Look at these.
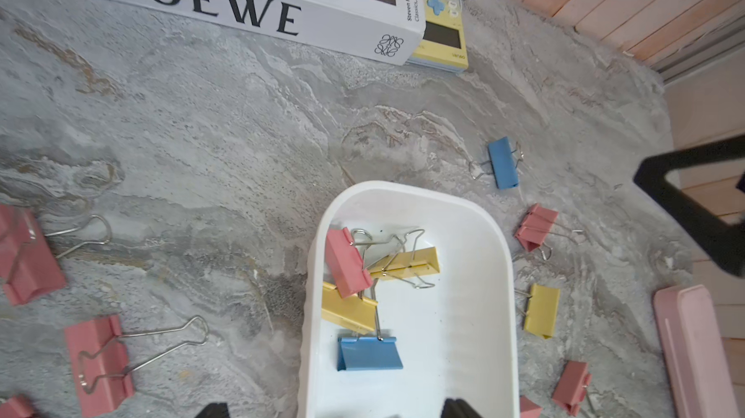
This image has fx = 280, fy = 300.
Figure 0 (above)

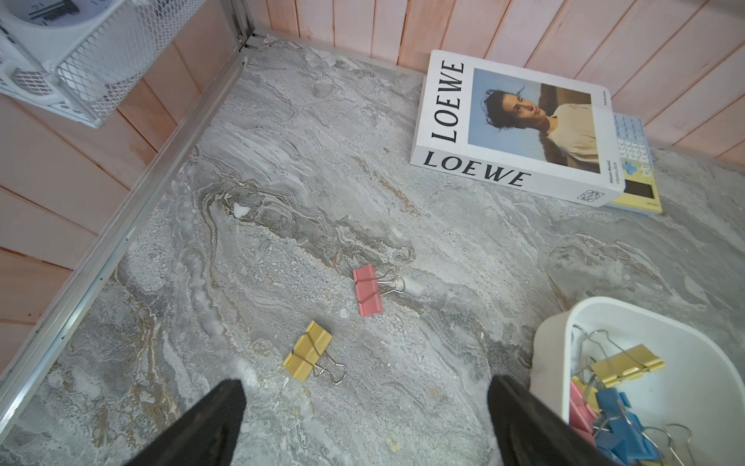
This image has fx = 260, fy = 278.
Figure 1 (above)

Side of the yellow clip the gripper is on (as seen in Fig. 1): left
